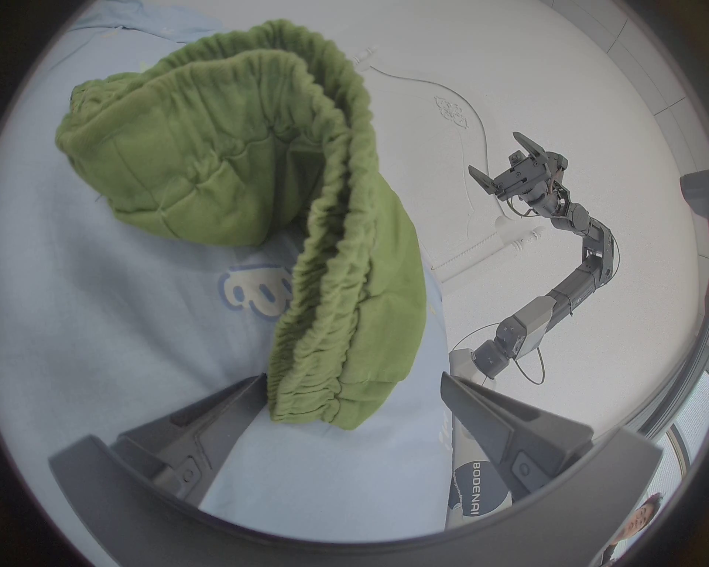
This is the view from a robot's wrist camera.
I'd like the distance from the camera to pixel (478, 288).
A: 31in B: 57in
A
In this image, which is closer: pixel (384, 429) or pixel (285, 454)?
A: pixel (285, 454) B: pixel (384, 429)
A
Guess how far pixel (317, 435) is from the lens.
A: 2in B: 3in
B
Tell which is farther away: pixel (199, 360) or pixel (417, 160).
A: pixel (417, 160) B: pixel (199, 360)
A
camera to pixel (461, 188) distance pls
A: 18in B: 81in C: 29in D: 49in
C
how far is it pixel (417, 160) to pixel (384, 429)
A: 58in B: 39in
B
